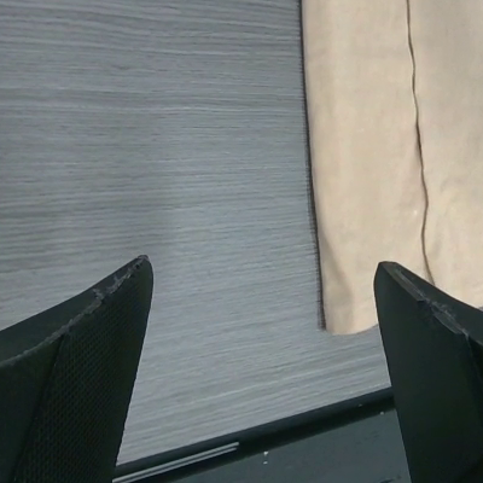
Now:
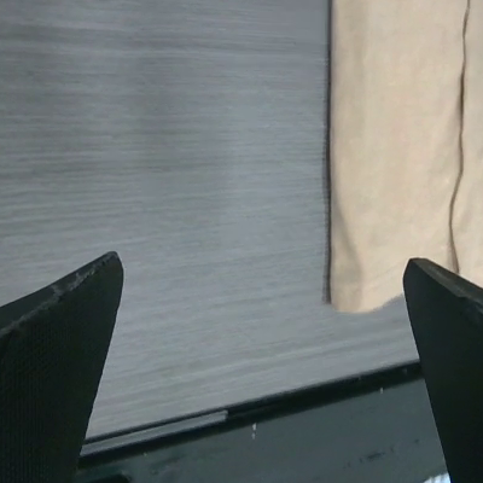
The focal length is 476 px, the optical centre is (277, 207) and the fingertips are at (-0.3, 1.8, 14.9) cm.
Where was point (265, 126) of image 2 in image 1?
[257, 167]
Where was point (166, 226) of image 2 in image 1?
[177, 256]
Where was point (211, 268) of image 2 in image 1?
[219, 295]
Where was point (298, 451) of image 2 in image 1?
[309, 479]
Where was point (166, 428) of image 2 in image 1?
[183, 460]
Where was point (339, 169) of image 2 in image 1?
[323, 204]
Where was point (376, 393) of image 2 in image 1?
[377, 416]
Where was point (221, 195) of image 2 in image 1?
[224, 227]
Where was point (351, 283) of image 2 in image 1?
[343, 306]
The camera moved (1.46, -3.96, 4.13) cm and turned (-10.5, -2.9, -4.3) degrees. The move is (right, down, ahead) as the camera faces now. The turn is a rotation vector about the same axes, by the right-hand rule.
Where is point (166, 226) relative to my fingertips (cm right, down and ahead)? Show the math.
In image 1: (177, 256)
Lens distortion: small
With the camera's turn undone = (177, 256) rotated by (10.5, 2.9, 4.3) degrees = (202, 162)
Shift in y = 162 - 226 = -64 px
Pixels from centre = 162 - 207 = -45 px
Depth = (focal length * move down - pixels from centre * move ahead) / shift = (476 * (-3.96) - (-45) * 4.13) / (-64) = (-1884.96 - (-185.85)) / (-64) = -1699.11 / (-64) = 26.5 cm
Right of the camera = (x - centre x) * depth / focal length = (166 - 277) * 26.5 / 476 = -6.2 cm
Down from the camera = (y - centre y) * depth / focal length = (226 - 207) * 26.5 / 476 = 1.1 cm
Offset = (right, down, depth) - fingertips = (-6.2, 1.1, 26.5) - (-0.3, 1.8, 14.9) = (-5.9, -0.7, 11.6) cm
If I closed now, would that point be between the fingertips? no
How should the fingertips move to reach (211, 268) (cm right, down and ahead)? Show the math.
In image 1: (219, 295)
Lens distortion: small
With the camera's turn undone = (219, 295) rotated by (10.5, 2.9, 4.3) degrees = (241, 203)
Shift in y = 203 - 268 = -65 px
Pixels from centre = 203 - 207 = -4 px
Depth = (focal length * move down - pixels from centre * move ahead) / shift = (476 * (-3.96) - (-4) * 4.13) / (-65) = (-1884.96 - (-16.52)) / (-65) = -1868.44 / (-65) = 28.7 cm
Right of the camera = (x - centre x) * depth / focal length = (211 - 277) * 28.7 / 476 = -4.0 cm
Down from the camera = (y - centre y) * depth / focal length = (268 - 207) * 28.7 / 476 = 3.7 cm
Offset = (right, down, depth) - fingertips = (-4.0, 3.7, 28.7) - (-0.3, 1.8, 14.9) = (-3.7, 1.9, 13.8) cm
If I closed now, would that point be between the fingertips? no
